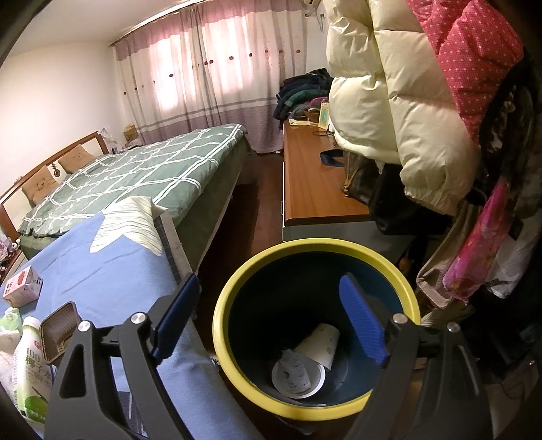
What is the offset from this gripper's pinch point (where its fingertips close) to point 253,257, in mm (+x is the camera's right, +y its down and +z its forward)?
(-21, 10, 144)

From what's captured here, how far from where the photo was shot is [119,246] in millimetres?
243

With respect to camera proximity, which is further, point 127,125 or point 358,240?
point 127,125

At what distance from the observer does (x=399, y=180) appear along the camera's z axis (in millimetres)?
285

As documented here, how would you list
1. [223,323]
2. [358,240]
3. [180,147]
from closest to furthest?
[223,323], [358,240], [180,147]

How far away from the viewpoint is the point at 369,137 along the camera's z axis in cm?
24.1

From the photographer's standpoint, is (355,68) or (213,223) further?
(213,223)

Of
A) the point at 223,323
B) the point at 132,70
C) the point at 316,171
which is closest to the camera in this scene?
the point at 223,323

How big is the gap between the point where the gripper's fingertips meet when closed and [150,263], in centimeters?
17.4

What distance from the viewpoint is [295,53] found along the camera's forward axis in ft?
6.781

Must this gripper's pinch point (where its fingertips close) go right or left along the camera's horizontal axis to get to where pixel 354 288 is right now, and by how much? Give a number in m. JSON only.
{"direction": "right", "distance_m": 0.042}

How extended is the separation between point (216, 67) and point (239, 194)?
1.823m

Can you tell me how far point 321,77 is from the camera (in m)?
1.856

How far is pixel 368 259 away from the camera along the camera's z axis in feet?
0.838

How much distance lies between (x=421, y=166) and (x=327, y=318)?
30.8 centimetres

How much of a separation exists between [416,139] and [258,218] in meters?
1.627

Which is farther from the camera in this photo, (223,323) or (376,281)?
(376,281)

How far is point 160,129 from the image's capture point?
8.669 feet

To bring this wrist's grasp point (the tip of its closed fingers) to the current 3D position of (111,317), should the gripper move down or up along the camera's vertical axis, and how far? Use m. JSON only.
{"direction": "down", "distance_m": 0.064}

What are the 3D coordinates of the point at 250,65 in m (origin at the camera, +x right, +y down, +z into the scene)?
(-0.230, -2.034, 2.134)

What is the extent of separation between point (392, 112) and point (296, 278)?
265mm

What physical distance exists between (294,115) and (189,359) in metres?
2.035

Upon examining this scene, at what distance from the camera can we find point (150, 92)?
7.561ft

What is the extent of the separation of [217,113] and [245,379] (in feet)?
9.770

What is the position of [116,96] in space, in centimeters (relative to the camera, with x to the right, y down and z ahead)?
(-246.1, -202.0, 220.5)

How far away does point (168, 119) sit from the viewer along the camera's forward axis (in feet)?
8.440

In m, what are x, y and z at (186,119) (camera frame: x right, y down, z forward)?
(-1.184, -1.490, 2.586)
